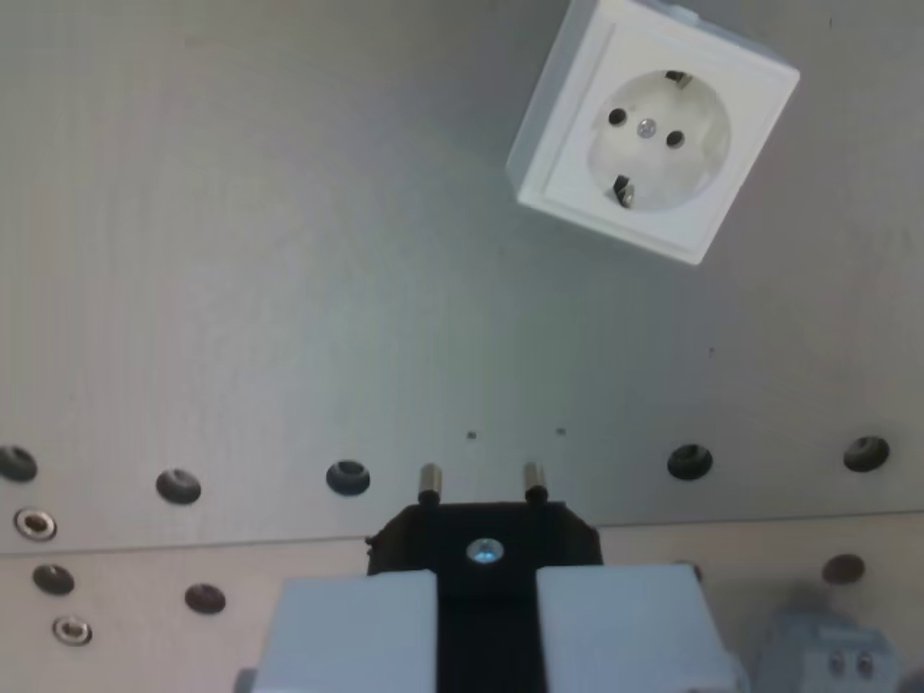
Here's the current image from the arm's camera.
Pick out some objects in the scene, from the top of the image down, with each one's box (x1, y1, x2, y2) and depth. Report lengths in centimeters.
white power socket: [508, 0, 800, 264]; 25.8 cm
grey connector block: [754, 612, 899, 693]; 35.9 cm

